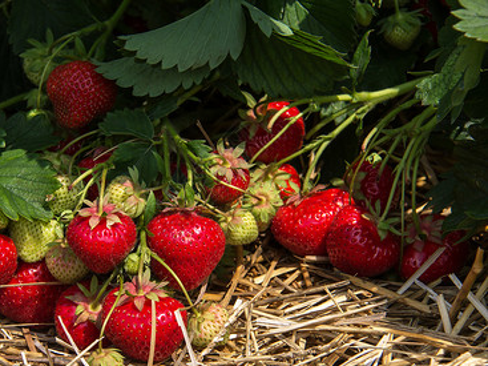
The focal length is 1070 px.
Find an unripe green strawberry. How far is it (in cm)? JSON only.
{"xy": [33, 237], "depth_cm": 51.6}
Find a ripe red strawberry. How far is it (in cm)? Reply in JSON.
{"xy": [140, 320], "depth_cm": 48.0}
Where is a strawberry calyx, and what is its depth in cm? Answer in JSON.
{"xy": [142, 290], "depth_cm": 48.6}
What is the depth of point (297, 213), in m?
0.547
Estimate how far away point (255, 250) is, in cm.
57.1
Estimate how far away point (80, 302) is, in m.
0.503
